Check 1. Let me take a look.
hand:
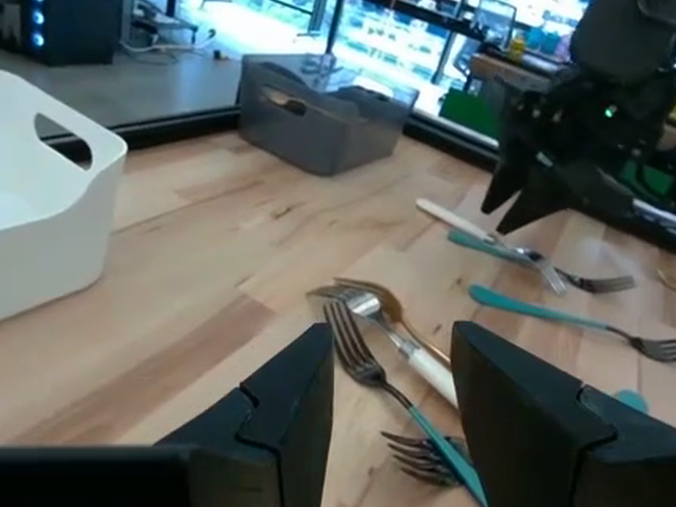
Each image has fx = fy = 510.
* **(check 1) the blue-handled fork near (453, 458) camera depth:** 25.3 cm
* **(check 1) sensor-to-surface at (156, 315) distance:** 28.8 cm
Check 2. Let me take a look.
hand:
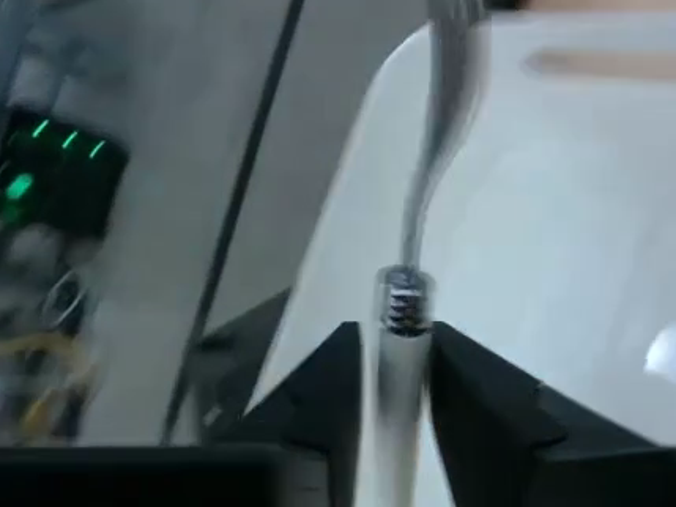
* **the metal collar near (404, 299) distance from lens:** 9.1 cm
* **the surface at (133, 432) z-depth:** 185.8 cm
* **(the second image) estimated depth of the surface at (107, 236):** 229.4 cm
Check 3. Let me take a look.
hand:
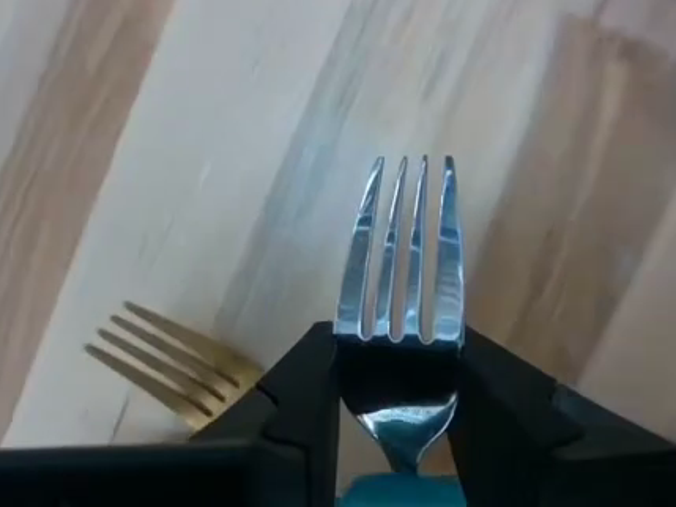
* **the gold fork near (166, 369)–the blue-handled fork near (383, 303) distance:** 7.2 cm
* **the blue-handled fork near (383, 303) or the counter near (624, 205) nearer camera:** the blue-handled fork
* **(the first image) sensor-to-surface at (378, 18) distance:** 387.8 cm
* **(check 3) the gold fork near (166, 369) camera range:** 13.4 cm
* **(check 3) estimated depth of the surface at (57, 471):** 3.5 cm
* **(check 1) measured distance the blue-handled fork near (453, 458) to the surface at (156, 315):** 17.7 cm
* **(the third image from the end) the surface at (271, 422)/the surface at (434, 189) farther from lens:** the surface at (434, 189)
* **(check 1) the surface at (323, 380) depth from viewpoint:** 8.5 cm
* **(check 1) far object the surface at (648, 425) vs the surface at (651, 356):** the surface at (651, 356)
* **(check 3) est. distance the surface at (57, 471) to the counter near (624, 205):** 12.0 cm
